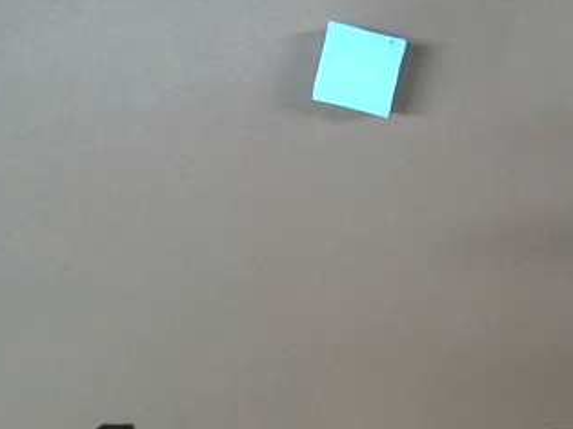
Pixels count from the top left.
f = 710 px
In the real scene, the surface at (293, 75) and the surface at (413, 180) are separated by 13.3 cm, point to point.
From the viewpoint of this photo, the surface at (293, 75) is 58.9 cm away.
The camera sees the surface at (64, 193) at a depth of 64.6 cm.
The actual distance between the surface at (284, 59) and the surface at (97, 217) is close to 21.6 cm.
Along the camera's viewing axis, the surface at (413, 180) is 58.8 cm out.
